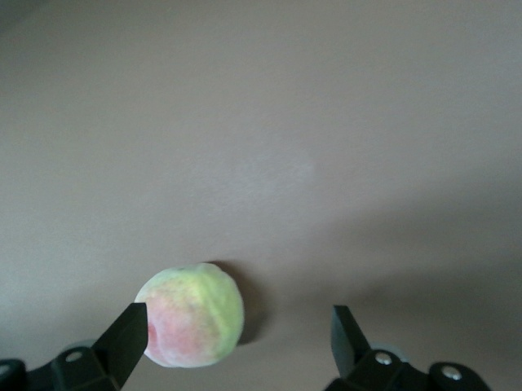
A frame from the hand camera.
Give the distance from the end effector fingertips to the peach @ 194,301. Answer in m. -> Something like 0.052 m.
